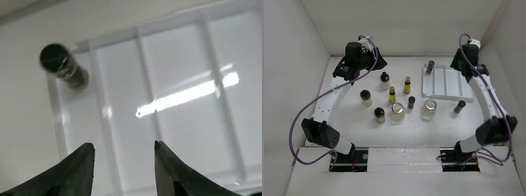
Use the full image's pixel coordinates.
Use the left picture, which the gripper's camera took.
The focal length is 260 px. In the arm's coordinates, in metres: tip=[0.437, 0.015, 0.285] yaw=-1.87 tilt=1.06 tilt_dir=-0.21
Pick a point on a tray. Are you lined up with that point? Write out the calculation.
Tray: at (184, 106)
Going straight down, the gripper lands at: (156, 155)
Offset right in the picture: about 0.044 m
Offset up in the picture: about 0.074 m
Picture right, in the arm's axes = (cos(yaw), sin(yaw)) = (cos(-1.87), sin(-1.87)) = (-0.295, -0.956)
Picture up, in the arm's axes = (-sin(yaw), cos(yaw)) = (0.956, -0.295)
Move = offset right * picture right + offset up * picture up = 0.044 * (-0.295, -0.956) + 0.074 * (0.956, -0.295) = (0.058, -0.064) m
Target = tip + move = (0.437, 0.015) + (0.058, -0.064) = (0.495, -0.049) m
Length of the move = sqrt(0.058^2 + (-0.064)^2) = 0.086 m
Lined up (within 0.02 m)? 0.086 >= 0.02, so no
